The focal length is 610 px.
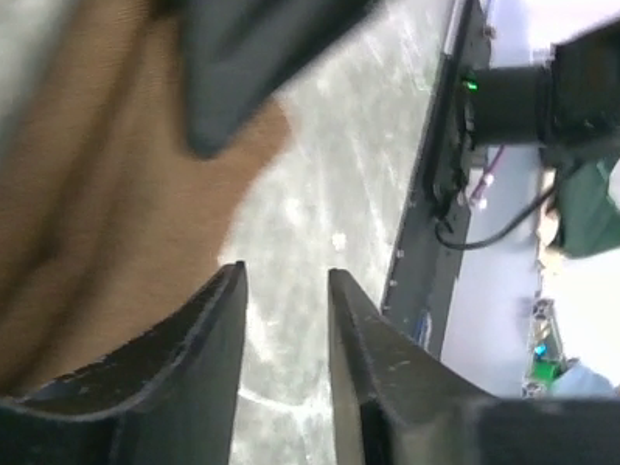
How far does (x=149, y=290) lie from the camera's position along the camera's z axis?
17.8 cm

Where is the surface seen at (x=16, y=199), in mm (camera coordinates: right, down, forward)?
(-76, -8, 155)

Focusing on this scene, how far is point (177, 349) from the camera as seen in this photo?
0.09m

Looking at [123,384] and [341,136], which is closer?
[123,384]

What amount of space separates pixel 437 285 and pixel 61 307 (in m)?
0.34

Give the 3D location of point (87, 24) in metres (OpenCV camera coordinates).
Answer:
(-0.062, -0.058, 0.166)

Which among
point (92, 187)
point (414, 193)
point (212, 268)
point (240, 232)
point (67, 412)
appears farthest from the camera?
point (414, 193)

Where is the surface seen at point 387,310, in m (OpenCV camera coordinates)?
(0.049, 0.048, 0.383)

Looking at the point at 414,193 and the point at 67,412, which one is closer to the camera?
the point at 67,412

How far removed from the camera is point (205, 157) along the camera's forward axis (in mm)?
196

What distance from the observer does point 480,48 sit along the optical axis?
20.33 inches

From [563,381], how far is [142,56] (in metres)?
0.97

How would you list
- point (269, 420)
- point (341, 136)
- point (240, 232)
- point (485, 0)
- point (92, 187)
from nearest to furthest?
point (92, 187) → point (240, 232) → point (269, 420) → point (341, 136) → point (485, 0)

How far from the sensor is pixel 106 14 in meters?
0.17

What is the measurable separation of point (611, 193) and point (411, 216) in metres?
0.61

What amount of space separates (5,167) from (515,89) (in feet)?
1.25

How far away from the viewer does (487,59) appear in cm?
54.0

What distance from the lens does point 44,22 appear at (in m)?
0.16

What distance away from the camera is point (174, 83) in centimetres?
18.0

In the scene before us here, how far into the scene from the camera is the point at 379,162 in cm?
36.3

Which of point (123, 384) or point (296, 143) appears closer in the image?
point (123, 384)

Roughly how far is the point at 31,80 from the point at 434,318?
1.149ft
